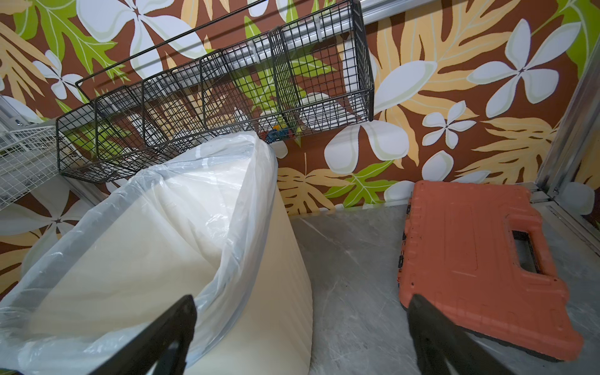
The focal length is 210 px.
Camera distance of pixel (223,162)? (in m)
0.317m
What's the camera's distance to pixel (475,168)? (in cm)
47.9cm
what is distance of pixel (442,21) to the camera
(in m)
0.333m
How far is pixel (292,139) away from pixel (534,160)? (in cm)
52.6cm
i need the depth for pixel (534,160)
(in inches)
17.8in
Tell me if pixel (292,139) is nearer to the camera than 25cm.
Nope
